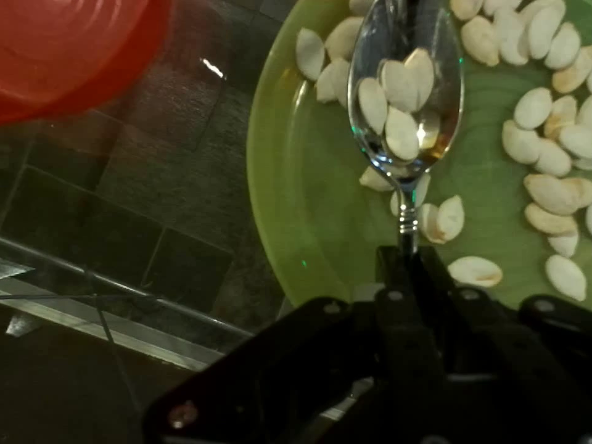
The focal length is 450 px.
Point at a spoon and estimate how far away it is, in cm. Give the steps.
Location: (407, 25)
Edge pixels: (352, 128), (457, 128)
Size in the image = 457 - 352 = 105 px
Physical size ≈ 3.8 cm
Depth = focal length × physical size / size in the image = 450 × 3.8 / 105 = 16.3 cm
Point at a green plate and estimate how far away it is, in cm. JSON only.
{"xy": [325, 222], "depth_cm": 18.5}
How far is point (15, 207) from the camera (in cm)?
93.0
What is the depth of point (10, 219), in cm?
93.1
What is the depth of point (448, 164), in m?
0.18
